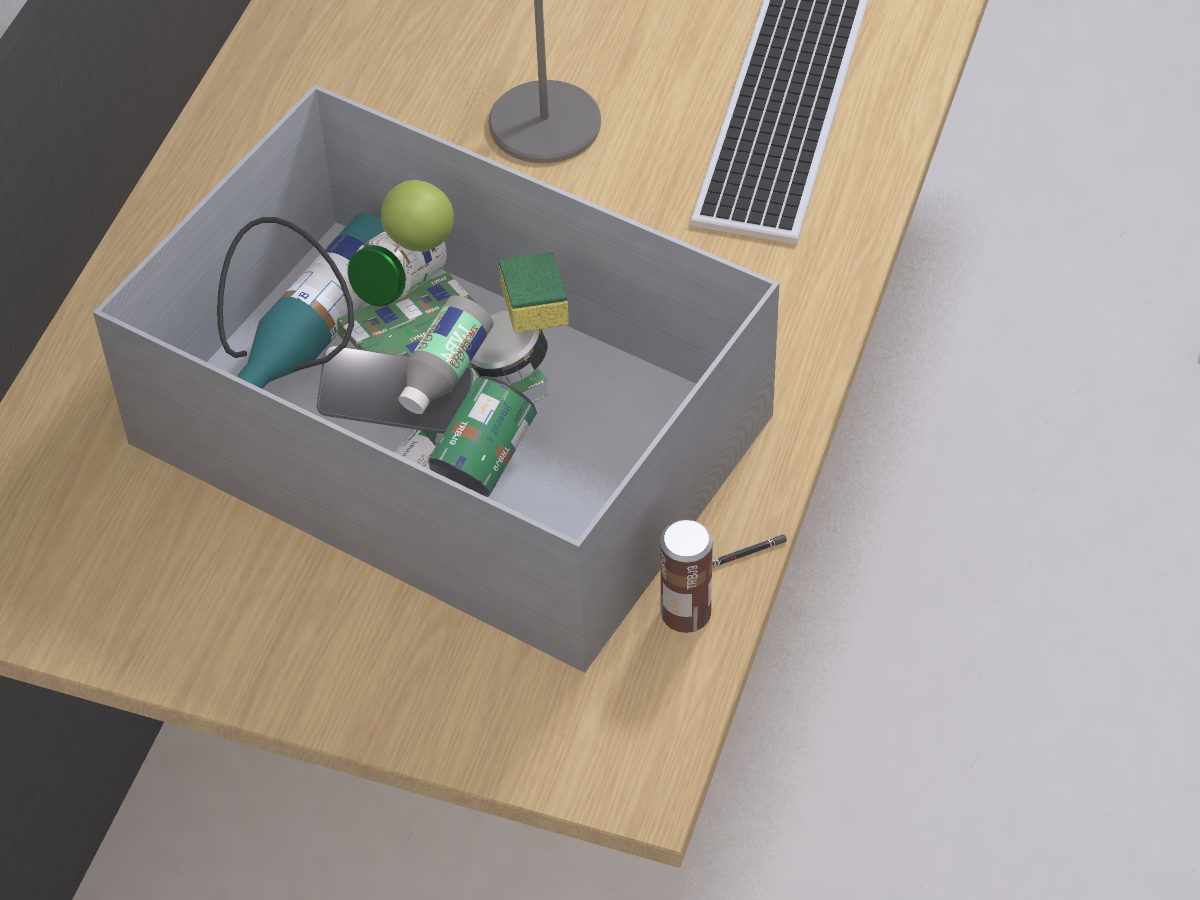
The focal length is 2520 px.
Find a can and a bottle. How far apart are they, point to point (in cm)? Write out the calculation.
Can: at (483, 435), depth ~ 260.6 cm
Bottle: at (308, 309), depth ~ 283.0 cm
Difference across the image ~ 25.2 cm
Depth difference = 283.0 - 260.6 = 22.4 cm
Distance = sqrt(difference across the image**2 + depth difference**2) = sqrt(25.2**2 + 22.4**2) = 33.7 cm
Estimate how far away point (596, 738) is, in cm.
255.8
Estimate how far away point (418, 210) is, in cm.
273.1
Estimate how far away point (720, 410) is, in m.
2.646
